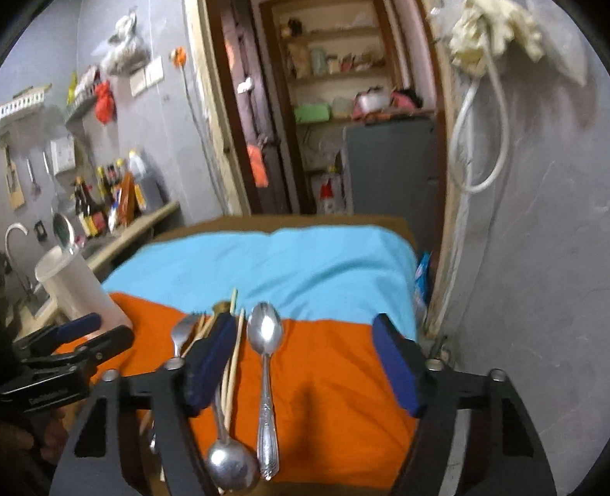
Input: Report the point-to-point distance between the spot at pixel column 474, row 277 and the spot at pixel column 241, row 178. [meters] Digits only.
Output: 0.895
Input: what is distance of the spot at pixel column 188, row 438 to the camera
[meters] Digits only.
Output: 0.041
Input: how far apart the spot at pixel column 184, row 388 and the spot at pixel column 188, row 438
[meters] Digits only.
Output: 0.024
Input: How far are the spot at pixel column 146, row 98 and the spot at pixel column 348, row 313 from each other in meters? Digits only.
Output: 0.916
